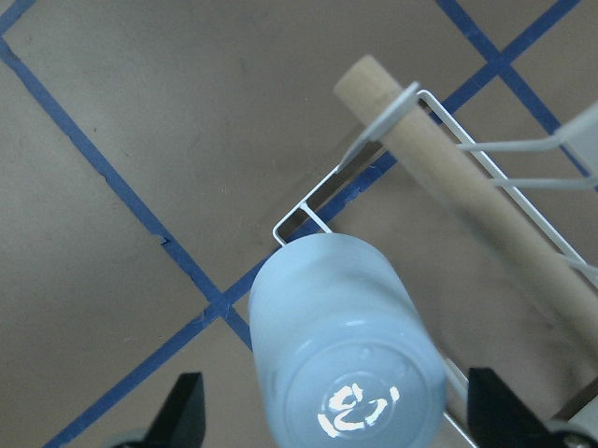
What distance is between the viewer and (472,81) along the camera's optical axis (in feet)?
0.917

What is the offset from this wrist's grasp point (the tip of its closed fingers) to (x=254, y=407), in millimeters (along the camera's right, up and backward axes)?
(-43, -67, -134)

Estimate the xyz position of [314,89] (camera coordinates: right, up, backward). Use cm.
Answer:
(0.9, 8.8, -28.4)

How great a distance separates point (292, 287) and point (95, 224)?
0.190m

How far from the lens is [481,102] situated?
0.919ft

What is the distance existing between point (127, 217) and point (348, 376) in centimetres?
21.5

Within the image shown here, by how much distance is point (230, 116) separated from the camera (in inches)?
11.29

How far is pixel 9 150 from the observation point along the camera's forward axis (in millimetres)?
293

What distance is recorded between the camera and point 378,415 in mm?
131

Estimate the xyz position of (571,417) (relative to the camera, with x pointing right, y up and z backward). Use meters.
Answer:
(0.179, -0.128, -0.285)

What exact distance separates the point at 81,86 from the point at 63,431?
0.780 ft

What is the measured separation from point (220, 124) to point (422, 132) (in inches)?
6.58

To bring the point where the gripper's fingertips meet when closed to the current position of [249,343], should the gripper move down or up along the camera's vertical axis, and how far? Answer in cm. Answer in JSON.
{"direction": "down", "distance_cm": 2.2}

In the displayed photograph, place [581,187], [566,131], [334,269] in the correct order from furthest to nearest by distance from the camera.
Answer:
[581,187], [334,269], [566,131]

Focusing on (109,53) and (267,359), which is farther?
(109,53)

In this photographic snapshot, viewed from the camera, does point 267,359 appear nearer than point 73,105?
Yes

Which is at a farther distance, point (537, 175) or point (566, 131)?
point (537, 175)

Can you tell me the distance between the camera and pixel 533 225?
11.02 inches

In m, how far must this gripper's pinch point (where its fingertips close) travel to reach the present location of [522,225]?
0.095

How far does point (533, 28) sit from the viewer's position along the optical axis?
0.276 metres

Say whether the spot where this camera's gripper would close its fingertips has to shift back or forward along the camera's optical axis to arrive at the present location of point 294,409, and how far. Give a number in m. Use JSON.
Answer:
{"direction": "back", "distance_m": 0.031}

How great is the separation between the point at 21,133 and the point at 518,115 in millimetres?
330

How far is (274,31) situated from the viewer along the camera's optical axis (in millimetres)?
283

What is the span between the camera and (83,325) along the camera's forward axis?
29.6 cm

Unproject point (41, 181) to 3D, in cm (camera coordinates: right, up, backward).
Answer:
(-17.6, 2.9, -29.3)

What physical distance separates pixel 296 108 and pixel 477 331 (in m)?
0.189

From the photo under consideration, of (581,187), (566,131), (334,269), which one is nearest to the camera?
(566,131)
